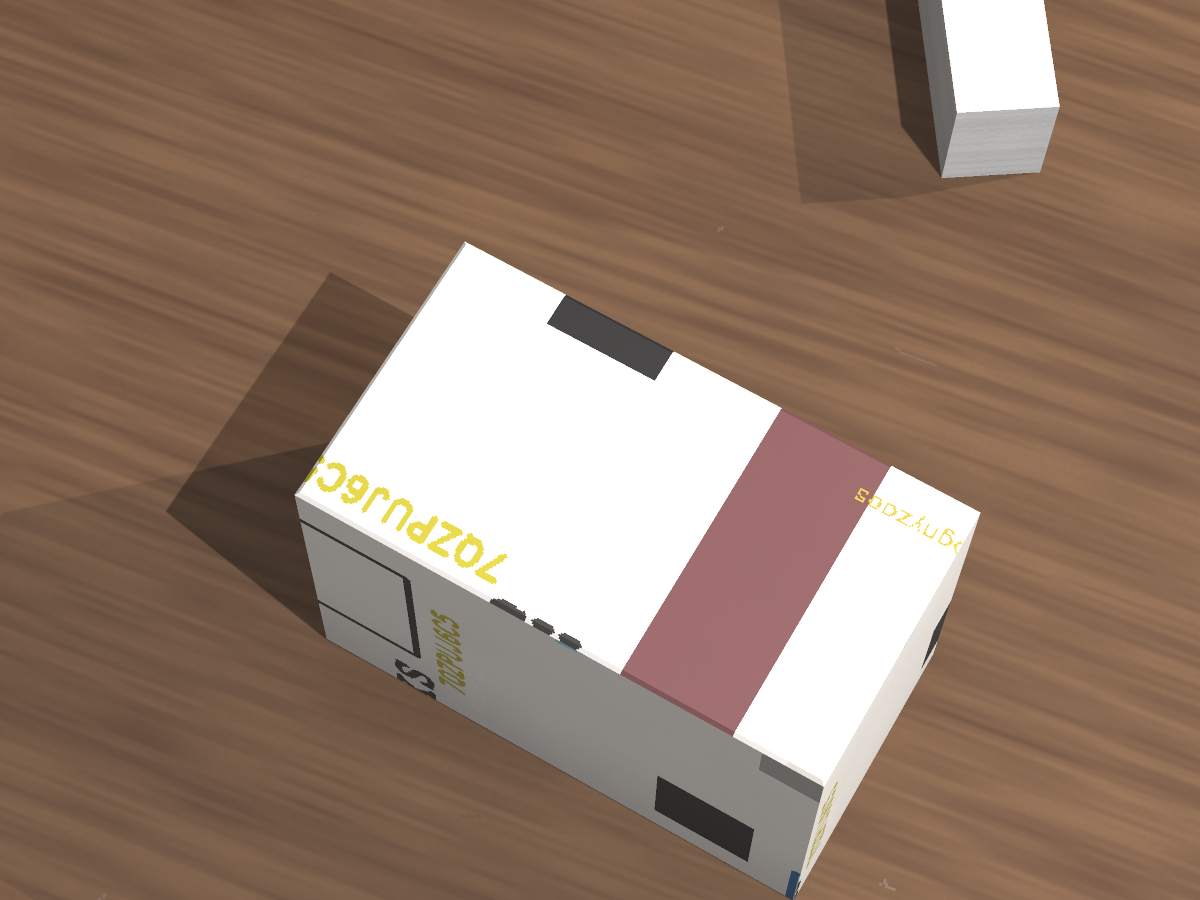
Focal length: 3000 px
the box at 630,565 camera distance: 56.6 centimeters
point 553,363 to the box at 630,565 dist: 4.5 centimeters
point 871,538 camera depth: 56.8 centimeters
point-to-point distance point 1079,851–point 871,538: 10.4 centimeters
point 470,421 distance to camera: 57.7 centimeters
